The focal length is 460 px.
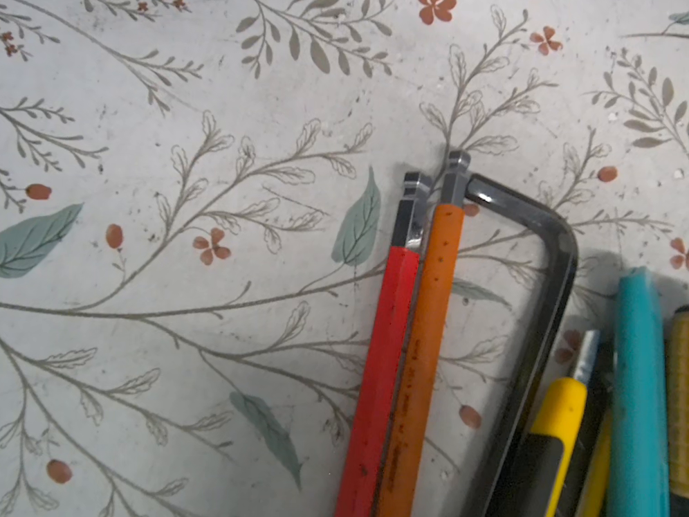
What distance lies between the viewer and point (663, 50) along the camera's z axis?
0.19m

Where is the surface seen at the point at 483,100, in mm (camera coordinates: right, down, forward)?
(53, -55, 183)

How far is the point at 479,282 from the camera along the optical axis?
0.16m

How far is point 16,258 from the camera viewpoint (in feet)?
0.53

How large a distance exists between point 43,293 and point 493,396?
0.15 metres

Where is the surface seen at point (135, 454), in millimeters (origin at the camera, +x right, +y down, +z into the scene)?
(-65, 58, 145)

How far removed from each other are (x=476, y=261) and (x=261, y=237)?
7.6cm

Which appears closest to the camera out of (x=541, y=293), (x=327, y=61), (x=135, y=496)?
(x=135, y=496)

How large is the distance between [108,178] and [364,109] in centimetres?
9.5

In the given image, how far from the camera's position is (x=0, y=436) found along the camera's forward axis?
14.6 cm

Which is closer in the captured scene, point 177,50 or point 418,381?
point 418,381

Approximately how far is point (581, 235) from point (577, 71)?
63 mm

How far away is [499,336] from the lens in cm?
15.7

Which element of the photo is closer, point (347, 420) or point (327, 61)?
point (347, 420)

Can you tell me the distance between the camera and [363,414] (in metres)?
0.14

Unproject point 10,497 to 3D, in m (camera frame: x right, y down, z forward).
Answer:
(-0.102, 0.068, 0.141)

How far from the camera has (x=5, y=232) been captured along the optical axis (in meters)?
0.17

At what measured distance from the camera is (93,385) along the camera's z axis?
0.15 metres

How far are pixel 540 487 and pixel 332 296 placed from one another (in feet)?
0.28

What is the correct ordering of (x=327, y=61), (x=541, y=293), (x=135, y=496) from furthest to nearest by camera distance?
(x=327, y=61) > (x=541, y=293) > (x=135, y=496)

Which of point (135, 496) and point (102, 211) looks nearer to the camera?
point (135, 496)

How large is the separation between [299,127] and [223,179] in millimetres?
33

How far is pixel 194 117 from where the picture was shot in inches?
7.04
